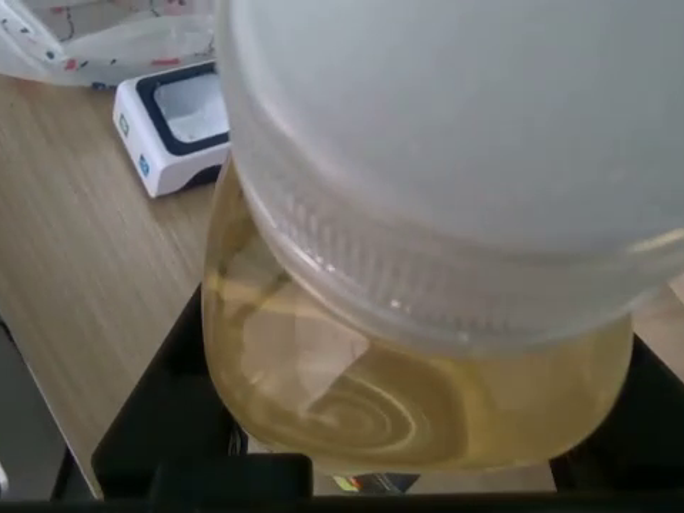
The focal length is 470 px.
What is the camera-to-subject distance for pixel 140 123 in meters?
0.380

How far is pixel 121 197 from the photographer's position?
404 millimetres

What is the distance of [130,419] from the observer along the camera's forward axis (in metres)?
0.078

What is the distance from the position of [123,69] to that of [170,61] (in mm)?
42

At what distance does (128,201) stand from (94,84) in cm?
12.2

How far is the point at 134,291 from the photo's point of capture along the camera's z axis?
1.234 feet

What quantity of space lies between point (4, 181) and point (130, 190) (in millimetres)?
92

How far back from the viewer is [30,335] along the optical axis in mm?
333

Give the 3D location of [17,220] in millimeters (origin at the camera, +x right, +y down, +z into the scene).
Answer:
(-253, -29, 361)

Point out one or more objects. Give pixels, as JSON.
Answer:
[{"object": "bottle", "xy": [426, 385]}]

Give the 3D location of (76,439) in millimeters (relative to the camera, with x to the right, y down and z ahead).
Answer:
(-183, 126, 319)

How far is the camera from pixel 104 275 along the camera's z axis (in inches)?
14.62

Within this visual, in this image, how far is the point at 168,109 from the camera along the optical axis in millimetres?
393

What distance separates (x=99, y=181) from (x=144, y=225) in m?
0.055

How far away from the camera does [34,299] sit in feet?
1.127
